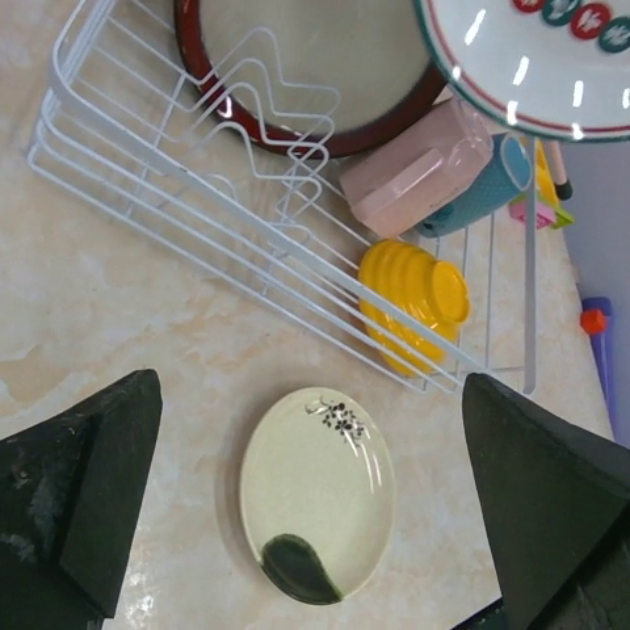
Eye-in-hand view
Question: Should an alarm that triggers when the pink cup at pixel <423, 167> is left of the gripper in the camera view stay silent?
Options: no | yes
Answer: yes

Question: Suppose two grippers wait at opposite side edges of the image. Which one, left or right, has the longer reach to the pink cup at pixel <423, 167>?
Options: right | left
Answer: left

